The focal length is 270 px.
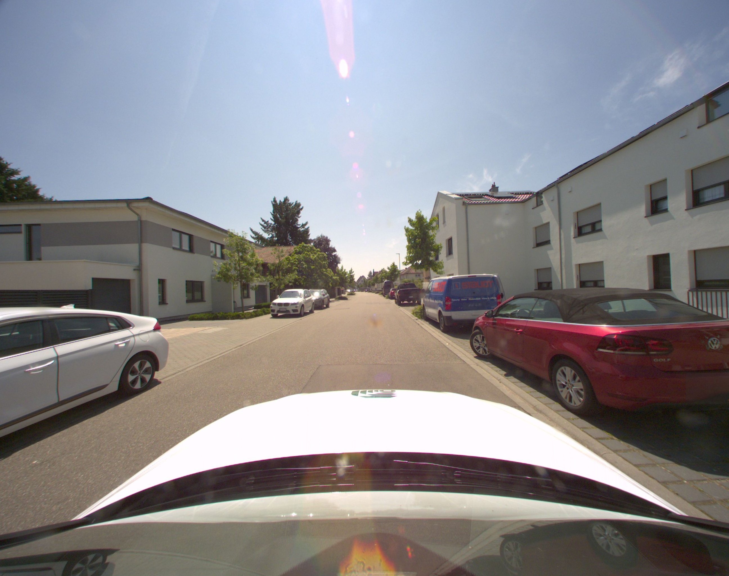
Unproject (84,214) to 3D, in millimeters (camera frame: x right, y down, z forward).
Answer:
(-15240, -3785, 14564)

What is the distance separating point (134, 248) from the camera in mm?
14528

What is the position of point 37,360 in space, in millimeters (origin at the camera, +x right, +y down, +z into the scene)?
(-3774, 830, 3103)

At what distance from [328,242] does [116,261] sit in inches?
1631

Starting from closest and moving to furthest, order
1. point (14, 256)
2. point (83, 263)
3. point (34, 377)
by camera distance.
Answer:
1. point (34, 377)
2. point (83, 263)
3. point (14, 256)

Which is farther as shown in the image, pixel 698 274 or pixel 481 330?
pixel 698 274

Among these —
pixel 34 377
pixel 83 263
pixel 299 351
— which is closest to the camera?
pixel 34 377

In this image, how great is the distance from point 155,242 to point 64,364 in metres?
14.7

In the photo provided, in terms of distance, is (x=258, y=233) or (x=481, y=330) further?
(x=258, y=233)

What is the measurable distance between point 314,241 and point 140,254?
40.2 meters

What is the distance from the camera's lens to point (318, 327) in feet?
37.2

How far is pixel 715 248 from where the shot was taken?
361 inches

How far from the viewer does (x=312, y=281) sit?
34.4m

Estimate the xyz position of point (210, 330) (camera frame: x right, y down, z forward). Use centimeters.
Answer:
(-659, 181, 1128)

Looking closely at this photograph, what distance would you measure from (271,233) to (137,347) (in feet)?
197

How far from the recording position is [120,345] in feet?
13.4

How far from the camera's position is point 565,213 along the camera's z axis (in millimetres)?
15745

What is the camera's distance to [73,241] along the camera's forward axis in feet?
47.5

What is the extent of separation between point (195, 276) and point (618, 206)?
2418 centimetres

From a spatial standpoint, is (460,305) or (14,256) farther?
(14,256)

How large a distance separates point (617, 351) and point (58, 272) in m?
18.2

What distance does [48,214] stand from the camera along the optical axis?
14.5m

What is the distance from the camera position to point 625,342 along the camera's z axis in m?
2.71
